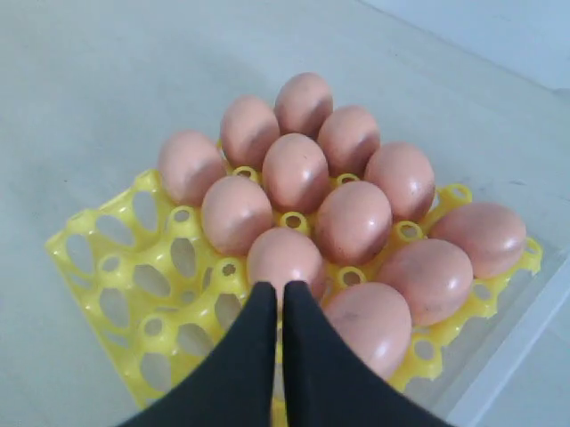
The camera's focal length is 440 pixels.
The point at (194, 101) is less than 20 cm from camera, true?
nope
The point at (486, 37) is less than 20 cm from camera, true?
nope
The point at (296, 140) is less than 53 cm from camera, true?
yep
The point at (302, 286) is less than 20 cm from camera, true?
yep
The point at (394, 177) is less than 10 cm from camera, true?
nope
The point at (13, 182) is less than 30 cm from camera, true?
nope
